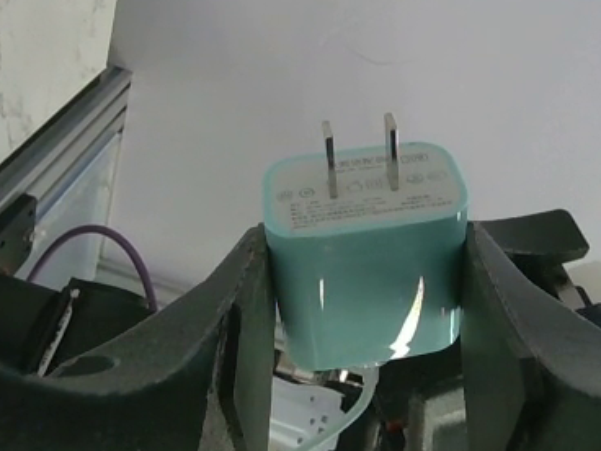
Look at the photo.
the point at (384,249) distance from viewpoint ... 12.5 centimeters
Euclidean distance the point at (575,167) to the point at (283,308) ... 62.2 centimeters
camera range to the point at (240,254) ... 12.5 centimeters
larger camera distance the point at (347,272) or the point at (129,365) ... The point at (347,272)
